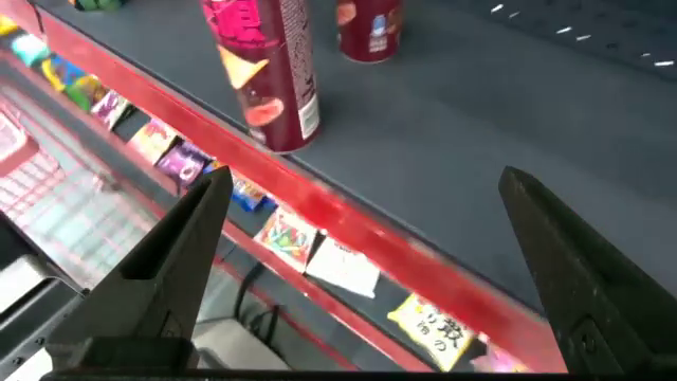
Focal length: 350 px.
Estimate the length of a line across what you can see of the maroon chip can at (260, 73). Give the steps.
Actual size: about 5.6 cm
Edge pixels: (229, 77), (312, 68)
Size in the image = sqrt((312 - 229)^2 + (77 - 68)^2) = 83 px
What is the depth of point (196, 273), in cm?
9.5
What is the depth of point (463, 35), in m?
0.38
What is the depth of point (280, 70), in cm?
22.2
